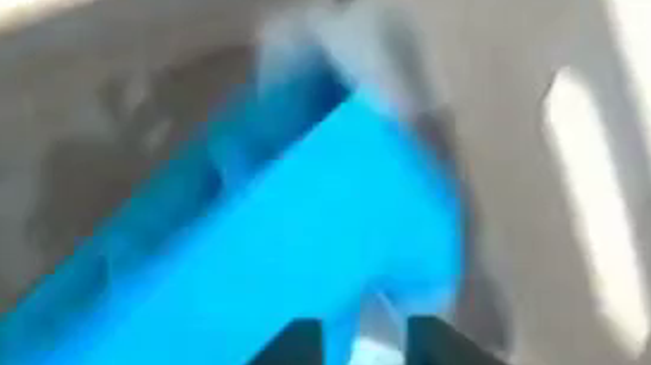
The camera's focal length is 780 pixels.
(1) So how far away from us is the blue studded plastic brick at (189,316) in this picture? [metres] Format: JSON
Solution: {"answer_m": 0.160}
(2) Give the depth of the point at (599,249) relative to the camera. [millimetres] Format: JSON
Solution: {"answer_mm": 224}
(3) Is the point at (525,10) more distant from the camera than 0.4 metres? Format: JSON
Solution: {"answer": false}
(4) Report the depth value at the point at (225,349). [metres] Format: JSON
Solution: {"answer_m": 0.162}
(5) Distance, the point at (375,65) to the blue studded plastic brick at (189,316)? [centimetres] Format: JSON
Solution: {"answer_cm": 8.8}
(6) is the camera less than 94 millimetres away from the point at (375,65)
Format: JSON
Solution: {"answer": false}
